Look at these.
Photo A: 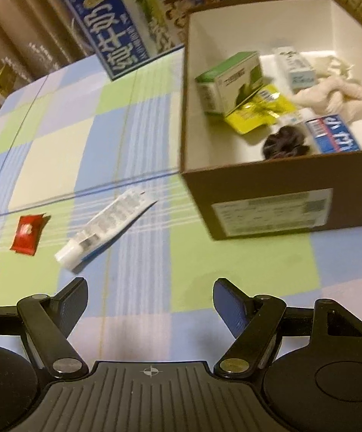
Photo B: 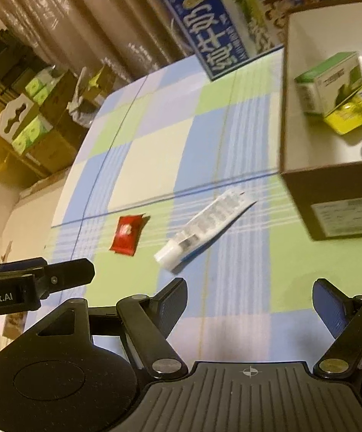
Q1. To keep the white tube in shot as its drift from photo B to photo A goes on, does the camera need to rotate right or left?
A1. left

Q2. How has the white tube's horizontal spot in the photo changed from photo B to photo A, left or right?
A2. left

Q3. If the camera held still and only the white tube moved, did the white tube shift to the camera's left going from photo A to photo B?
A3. no

